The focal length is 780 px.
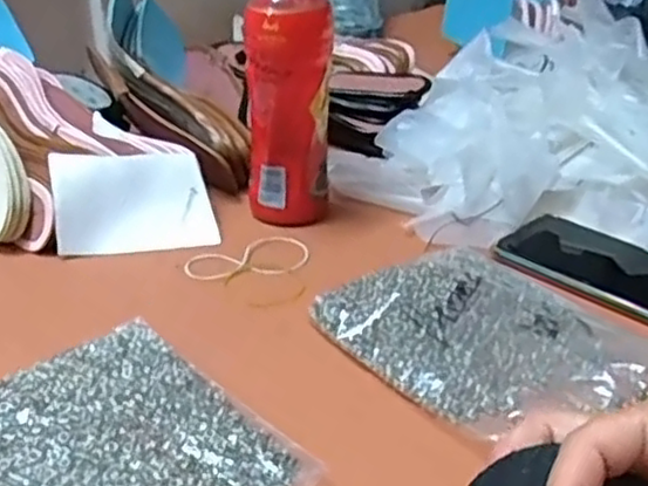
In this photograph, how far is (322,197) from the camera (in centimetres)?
63.7

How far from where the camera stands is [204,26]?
97.7 centimetres

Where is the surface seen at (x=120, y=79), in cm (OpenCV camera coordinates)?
(-18.2, -14.5, 69.5)

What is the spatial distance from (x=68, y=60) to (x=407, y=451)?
2.463 feet

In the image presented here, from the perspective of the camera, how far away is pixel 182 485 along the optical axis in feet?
1.22

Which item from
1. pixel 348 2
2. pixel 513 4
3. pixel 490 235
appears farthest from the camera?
pixel 348 2

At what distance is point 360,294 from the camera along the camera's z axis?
0.52 m

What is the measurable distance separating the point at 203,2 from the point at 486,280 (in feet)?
2.00

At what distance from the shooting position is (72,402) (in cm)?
41.5

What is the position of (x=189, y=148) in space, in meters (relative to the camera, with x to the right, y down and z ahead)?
(-0.113, -0.079, 0.651)

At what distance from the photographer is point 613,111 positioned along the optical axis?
26.41 inches

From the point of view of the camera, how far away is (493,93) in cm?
73.5

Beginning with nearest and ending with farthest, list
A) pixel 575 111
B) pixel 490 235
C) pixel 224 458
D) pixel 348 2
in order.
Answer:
pixel 224 458, pixel 490 235, pixel 575 111, pixel 348 2

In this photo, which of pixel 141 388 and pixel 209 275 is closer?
pixel 141 388

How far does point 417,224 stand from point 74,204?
10.54 inches

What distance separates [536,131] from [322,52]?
0.646 ft

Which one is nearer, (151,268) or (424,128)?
(151,268)

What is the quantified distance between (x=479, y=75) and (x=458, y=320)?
33.5 centimetres

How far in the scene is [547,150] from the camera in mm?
659

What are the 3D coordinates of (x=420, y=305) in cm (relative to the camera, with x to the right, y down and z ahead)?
(6.1, 4.0, 50.5)

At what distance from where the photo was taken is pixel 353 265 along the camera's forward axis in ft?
1.96

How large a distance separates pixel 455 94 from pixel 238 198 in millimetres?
220

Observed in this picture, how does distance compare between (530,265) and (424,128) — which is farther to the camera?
(424,128)
